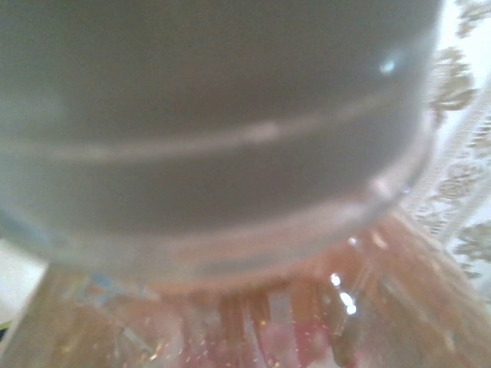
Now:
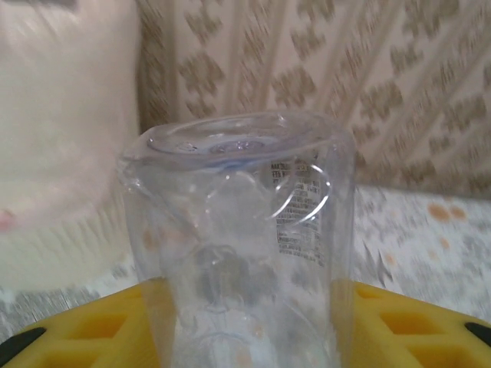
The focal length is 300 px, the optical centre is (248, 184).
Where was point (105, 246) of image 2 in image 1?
out of view
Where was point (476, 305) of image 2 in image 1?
out of view
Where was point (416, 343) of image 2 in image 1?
on the gripper
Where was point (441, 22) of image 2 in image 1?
out of view
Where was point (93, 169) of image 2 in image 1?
out of view
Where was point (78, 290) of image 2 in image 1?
out of view
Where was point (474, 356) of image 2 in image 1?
on the gripper
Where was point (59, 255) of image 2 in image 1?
out of view
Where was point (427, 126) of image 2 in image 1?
out of view
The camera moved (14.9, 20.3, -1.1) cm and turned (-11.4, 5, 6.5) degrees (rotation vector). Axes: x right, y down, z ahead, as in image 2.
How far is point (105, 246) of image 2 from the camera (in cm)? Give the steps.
In image 1: out of view, so can't triangulate
Depth by eye ≈ 34.8 cm
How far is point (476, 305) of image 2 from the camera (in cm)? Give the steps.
In image 1: out of view, so can't triangulate
Depth by eye ≈ 43.4 cm
